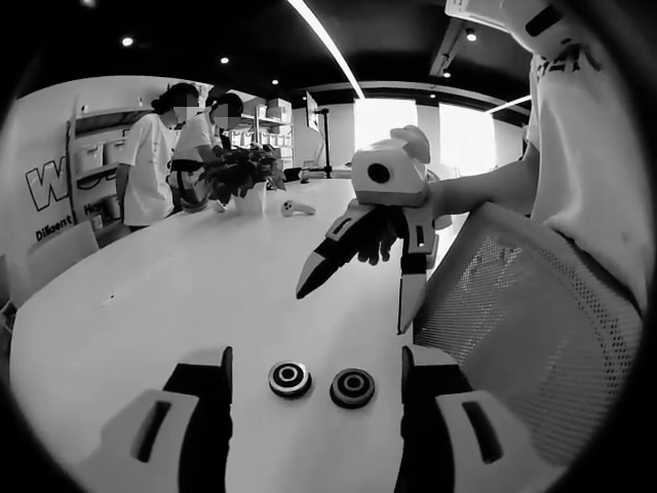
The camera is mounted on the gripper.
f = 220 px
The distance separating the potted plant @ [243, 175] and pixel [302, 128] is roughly 5283 millimetres.
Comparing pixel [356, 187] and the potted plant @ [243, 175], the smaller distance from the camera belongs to pixel [356, 187].
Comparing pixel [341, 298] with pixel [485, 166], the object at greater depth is pixel [485, 166].
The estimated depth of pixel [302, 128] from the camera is 5126 millimetres.
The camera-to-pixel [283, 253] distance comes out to 505 millimetres.
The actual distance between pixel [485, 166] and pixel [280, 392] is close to 6294 millimetres.
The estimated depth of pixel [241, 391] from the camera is 184 millimetres.
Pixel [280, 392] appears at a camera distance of 176 millimetres.
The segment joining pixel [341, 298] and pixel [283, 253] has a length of 216 millimetres.
